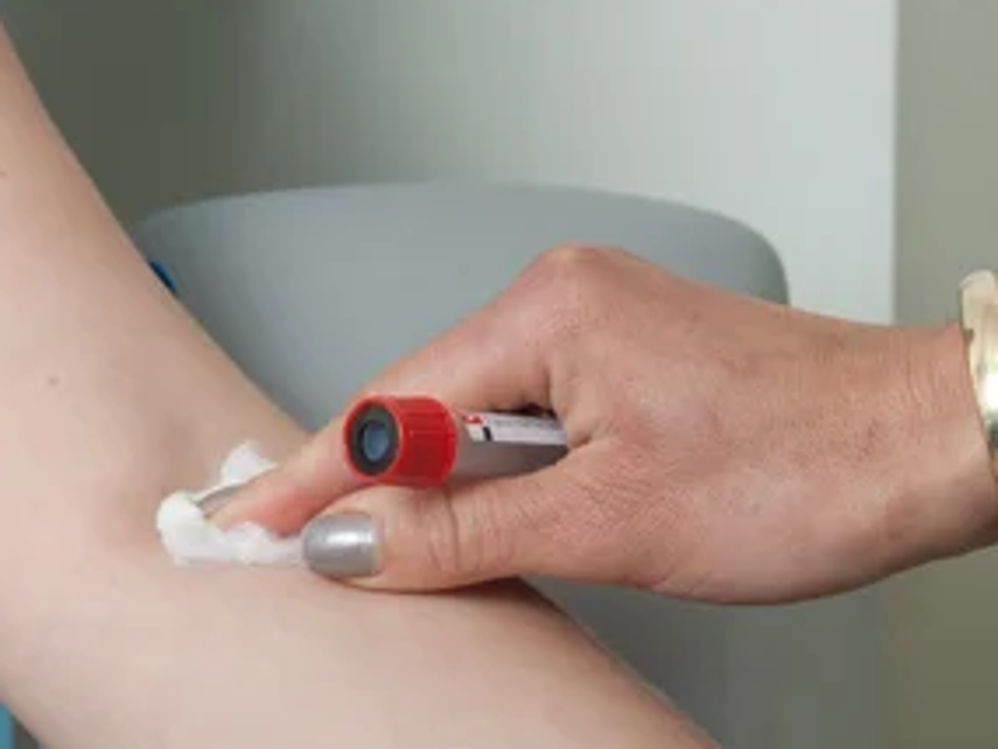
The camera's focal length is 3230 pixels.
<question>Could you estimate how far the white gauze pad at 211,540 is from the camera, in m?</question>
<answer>That's 0.693 m.</answer>
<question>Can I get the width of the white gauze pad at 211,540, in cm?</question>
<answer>Roughly 3.1 cm.</answer>
